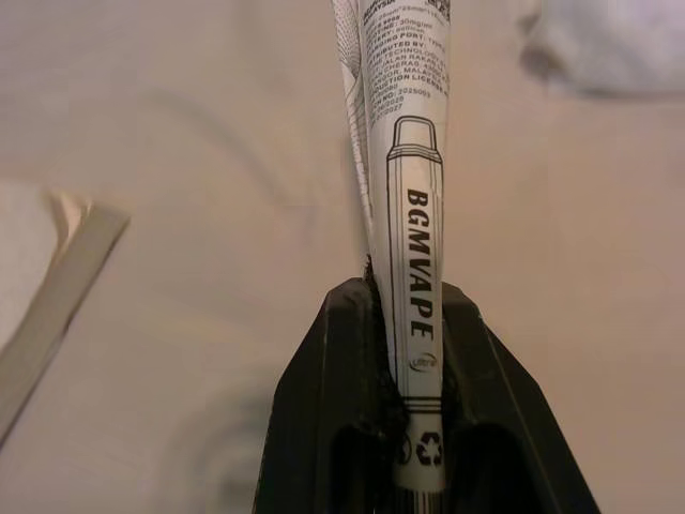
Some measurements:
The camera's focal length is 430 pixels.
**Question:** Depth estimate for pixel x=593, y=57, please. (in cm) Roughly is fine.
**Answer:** 14

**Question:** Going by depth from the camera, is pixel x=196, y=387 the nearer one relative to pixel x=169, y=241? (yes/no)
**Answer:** Yes

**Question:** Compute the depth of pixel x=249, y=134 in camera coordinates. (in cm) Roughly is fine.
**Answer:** 17

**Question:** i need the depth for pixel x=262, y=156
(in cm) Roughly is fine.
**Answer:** 16

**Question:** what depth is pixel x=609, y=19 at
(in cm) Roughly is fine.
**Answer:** 13

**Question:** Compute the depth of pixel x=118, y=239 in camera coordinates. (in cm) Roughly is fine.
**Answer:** 16

